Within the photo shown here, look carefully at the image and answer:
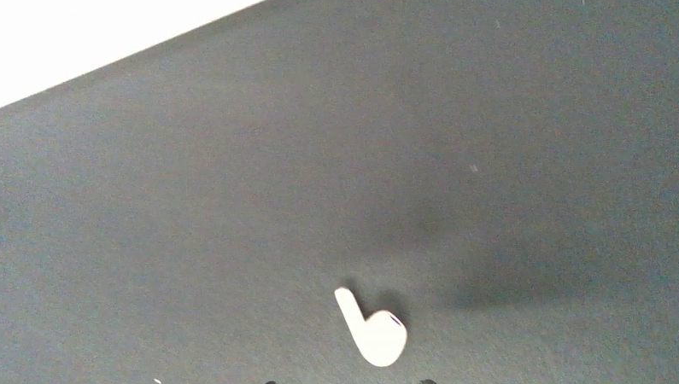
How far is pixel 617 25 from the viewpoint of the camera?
13.8 cm

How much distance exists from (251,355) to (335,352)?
0.04 m

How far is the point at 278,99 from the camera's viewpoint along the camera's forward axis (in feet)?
0.62

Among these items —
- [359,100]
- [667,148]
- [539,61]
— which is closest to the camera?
[667,148]

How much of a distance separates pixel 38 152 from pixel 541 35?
317mm

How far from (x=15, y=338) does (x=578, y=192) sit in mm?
318

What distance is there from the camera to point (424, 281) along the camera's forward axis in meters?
0.14

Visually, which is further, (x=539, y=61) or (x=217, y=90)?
(x=217, y=90)

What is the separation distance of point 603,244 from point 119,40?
28.2 centimetres

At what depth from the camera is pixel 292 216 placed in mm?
172

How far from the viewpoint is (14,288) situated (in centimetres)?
23.9

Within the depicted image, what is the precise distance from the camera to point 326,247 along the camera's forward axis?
0.16 metres

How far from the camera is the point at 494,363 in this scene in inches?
5.12

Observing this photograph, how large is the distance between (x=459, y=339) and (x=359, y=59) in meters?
0.13

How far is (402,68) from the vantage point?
16.7 cm

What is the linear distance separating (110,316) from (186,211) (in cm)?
7.4

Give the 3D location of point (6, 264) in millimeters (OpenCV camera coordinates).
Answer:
(-226, 50, 247)

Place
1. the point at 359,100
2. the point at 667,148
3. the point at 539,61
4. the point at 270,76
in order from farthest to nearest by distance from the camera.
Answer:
the point at 270,76
the point at 359,100
the point at 539,61
the point at 667,148

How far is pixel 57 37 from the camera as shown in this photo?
0.24 meters

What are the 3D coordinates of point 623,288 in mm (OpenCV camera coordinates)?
(94, 32, 121)

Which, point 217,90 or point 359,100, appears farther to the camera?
point 217,90

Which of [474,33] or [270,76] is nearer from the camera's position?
[474,33]

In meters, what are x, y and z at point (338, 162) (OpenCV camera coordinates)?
(0.000, -0.013, 0.169)
